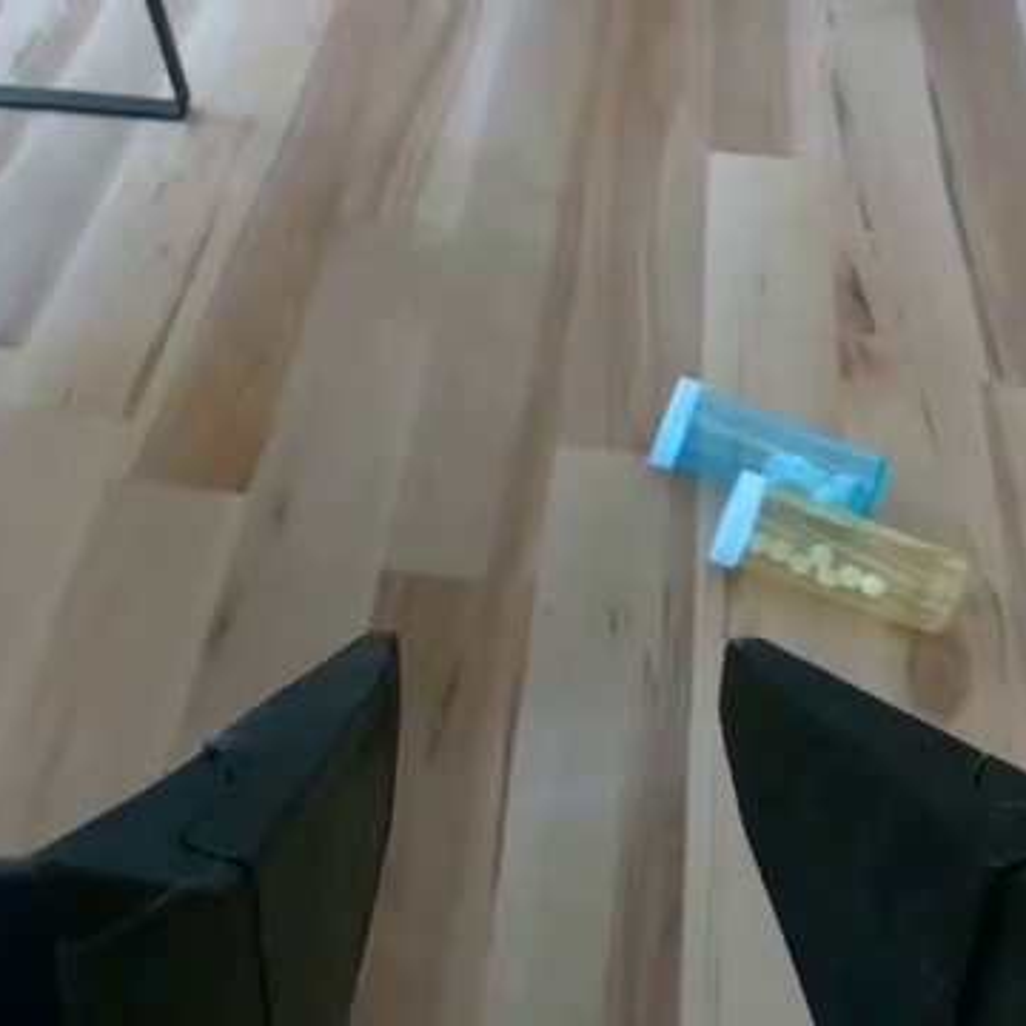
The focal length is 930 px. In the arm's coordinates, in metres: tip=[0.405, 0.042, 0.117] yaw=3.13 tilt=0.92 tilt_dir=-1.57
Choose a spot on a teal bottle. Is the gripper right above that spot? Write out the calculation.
Teal bottle: pixel (768, 451)
Where the gripper would land: (549, 893)
Error right in the image ~ 0.064 m
Error up in the image ~ 0.113 m
Image right, in the arm's axes = (cos(yaw), sin(yaw)) = (cos(3.13), sin(3.13)) = (-1.000, 0.012)
Image up, in the arm's axes = (-sin(yaw), cos(yaw)) = (-0.012, -1.000)
Move = error right * image right + error up * image up = 0.064 * (-1.000, 0.012) + 0.113 * (-0.012, -1.000) = (-0.065, -0.112) m
New position = tip + move = (0.405, 0.042) + (-0.065, -0.112) = (0.340, -0.070) m
Length of the move = sqrt((-0.065)**2 + (-0.112)**2) = 0.129 m
Lined up (within 0.02 m)? 0.129 >= 0.02, so no
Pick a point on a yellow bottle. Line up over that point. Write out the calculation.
Yellow bottle: pixel (850, 560)
Where the gripper would land: (549, 893)
Error right in the image ~ 0.086 m
Error up in the image ~ 0.086 m
Image right, in the arm's axes = (cos(yaw), sin(yaw)) = (cos(3.13), sin(3.13)) = (-1.000, 0.012)
Image up, in the arm's axes = (-sin(yaw), cos(yaw)) = (-0.012, -1.000)
Move = error right * image right + error up * image up = 0.086 * (-1.000, 0.012) + 0.086 * (-0.012, -1.000) = (-0.087, -0.085) m
New position = tip + move = (0.405, 0.042) + (-0.087, -0.085) = (0.318, -0.043) m
Length of the move = sqrt((-0.087)**2 + (-0.085)**2) = 0.122 m
Lined up to begin with (within 0.02 m)? 0.122 >= 0.02, so no
